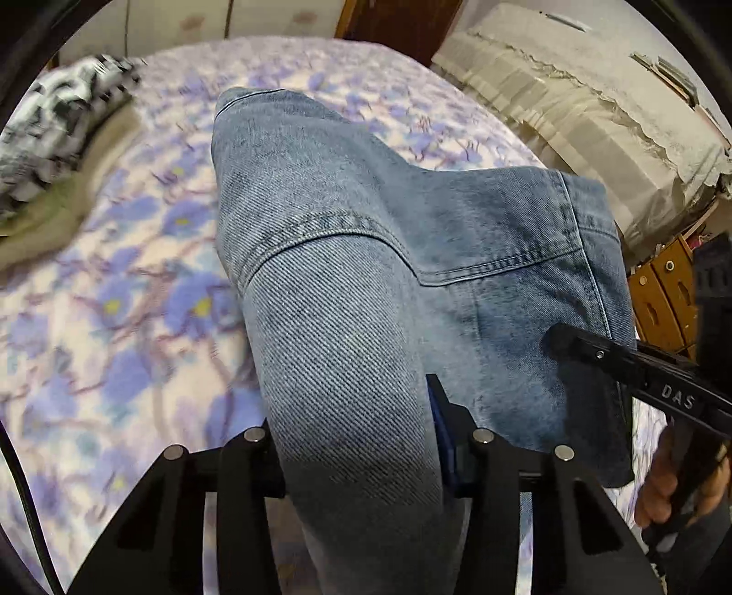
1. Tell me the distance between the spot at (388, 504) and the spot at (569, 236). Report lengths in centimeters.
19.3 cm
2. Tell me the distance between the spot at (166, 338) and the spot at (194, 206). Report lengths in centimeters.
11.7 cm
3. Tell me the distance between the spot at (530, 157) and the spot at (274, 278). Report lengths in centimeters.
59.0 cm
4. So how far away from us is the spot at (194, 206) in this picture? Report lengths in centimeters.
19.3 cm
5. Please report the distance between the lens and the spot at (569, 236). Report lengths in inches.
6.0 in
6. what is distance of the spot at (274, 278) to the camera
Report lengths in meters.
0.087 m
